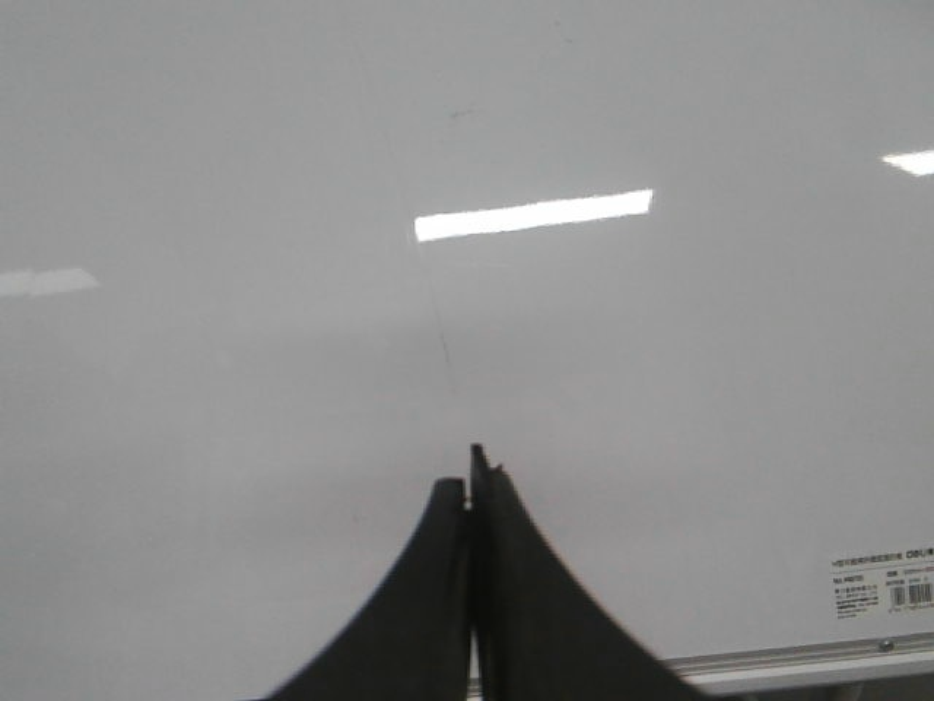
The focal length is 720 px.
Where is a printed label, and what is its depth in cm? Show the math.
Location: (886, 583)
Endpoints: (881, 554), (888, 613)
Size in the image = √((888 - 881)² + (613 - 554)²) = 59 px
True size ≈ 2.7 cm
Depth = focal length · true size / size in the image = 720 · 2.7 / 59 = 32.9 cm
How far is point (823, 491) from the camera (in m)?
0.310
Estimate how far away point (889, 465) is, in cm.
30.8
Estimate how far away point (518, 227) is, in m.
0.305
